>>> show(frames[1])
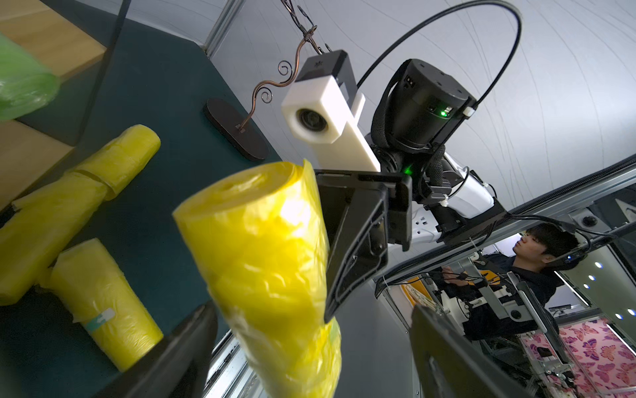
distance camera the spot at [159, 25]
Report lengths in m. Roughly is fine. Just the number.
0.66

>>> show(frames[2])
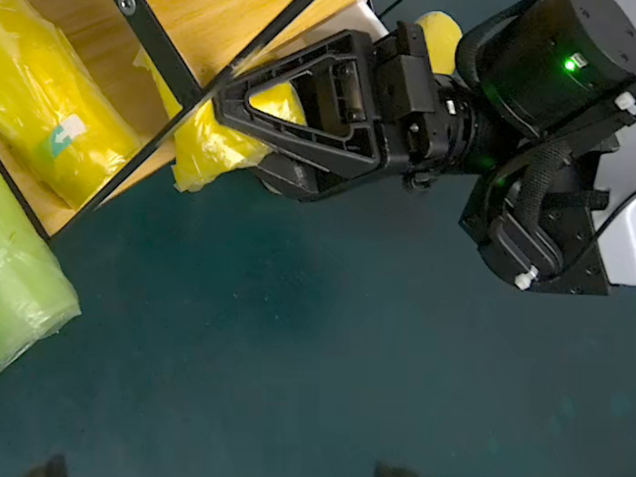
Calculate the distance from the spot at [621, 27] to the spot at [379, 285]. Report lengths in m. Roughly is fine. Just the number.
0.22

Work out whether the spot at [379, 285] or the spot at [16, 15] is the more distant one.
spot at [379, 285]

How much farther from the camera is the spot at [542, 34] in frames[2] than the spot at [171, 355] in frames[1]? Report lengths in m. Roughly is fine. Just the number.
0.25

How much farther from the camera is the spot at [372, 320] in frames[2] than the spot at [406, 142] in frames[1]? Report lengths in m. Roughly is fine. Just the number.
0.23

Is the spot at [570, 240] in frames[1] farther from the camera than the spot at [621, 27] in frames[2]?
Yes.

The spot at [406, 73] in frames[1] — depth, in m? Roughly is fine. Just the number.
0.20

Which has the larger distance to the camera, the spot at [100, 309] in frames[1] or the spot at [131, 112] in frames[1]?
spot at [131, 112] in frames[1]

